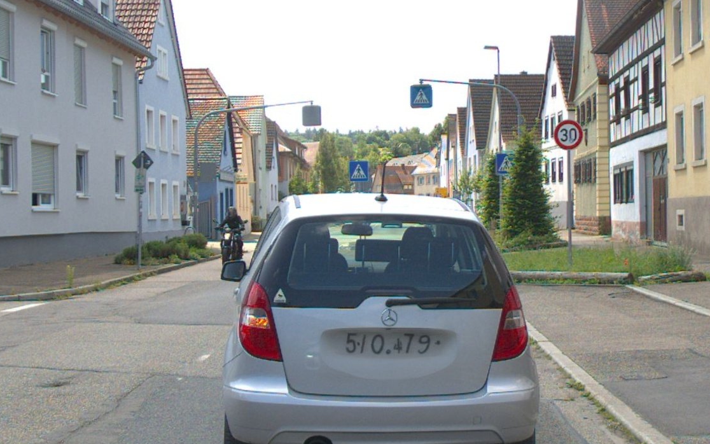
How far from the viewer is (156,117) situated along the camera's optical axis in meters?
39.0

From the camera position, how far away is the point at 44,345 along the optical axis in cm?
1179

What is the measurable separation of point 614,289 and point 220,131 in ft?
118

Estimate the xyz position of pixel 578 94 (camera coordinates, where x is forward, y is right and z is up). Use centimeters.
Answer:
(5048, 1107, 603)

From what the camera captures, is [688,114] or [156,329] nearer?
[156,329]

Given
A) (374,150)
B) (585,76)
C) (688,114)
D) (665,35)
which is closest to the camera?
(688,114)

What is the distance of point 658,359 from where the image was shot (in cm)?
1006

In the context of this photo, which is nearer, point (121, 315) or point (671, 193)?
point (121, 315)

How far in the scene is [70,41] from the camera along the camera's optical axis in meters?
29.6

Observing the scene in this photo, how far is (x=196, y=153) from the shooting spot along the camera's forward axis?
44.1 meters

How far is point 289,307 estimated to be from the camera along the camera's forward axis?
5403 mm

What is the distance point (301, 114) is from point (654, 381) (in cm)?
3677

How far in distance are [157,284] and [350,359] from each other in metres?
17.0

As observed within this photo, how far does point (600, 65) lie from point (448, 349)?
3998cm

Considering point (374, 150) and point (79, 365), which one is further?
point (374, 150)

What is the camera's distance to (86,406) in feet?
26.4

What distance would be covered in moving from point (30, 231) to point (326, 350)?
2256 centimetres

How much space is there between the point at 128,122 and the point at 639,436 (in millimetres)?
29610

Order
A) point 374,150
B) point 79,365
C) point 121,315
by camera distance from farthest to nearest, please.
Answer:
point 374,150 > point 121,315 > point 79,365

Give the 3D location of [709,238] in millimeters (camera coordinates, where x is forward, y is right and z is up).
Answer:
(25631, 8934, -400)

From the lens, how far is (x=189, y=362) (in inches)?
406

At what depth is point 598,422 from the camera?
24.8 ft

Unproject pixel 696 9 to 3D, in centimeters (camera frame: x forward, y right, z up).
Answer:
(2665, 897, 534)
